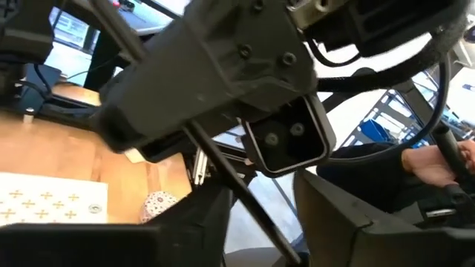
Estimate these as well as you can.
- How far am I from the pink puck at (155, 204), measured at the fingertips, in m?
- 0.320 metres.
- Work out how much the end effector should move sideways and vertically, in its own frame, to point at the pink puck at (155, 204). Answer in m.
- 0.145 metres to the left, then 0.176 metres down.
